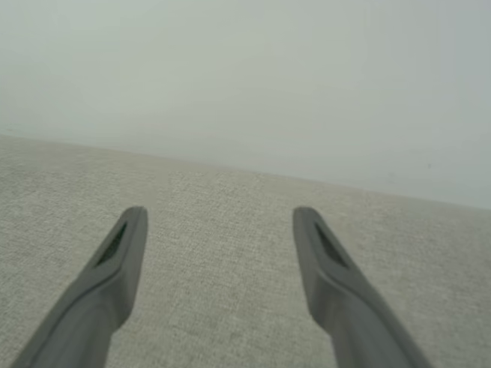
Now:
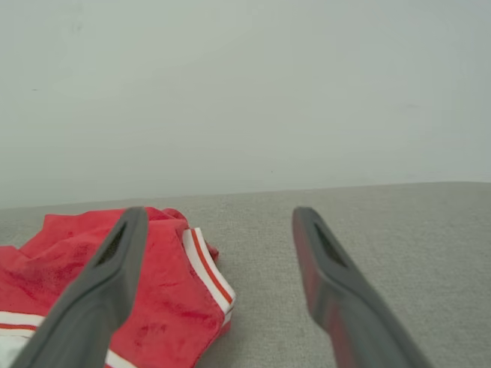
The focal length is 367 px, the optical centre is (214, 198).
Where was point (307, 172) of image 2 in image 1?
[488, 178]
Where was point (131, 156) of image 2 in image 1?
[226, 102]
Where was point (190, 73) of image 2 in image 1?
out of view
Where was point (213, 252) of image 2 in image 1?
hidden
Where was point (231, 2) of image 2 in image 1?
out of view
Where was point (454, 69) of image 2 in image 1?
out of view
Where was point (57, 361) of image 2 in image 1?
on the gripper
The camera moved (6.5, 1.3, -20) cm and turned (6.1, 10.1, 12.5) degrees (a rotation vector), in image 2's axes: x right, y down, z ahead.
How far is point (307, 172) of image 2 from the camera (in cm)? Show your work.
Match in image 1: (488, 178)
Lens distortion: too large to triangulate
Estimated depth ≈ 67.9 cm
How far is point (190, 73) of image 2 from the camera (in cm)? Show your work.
Match in image 1: out of view, so can't triangulate
Estimated depth ≈ 62.9 cm
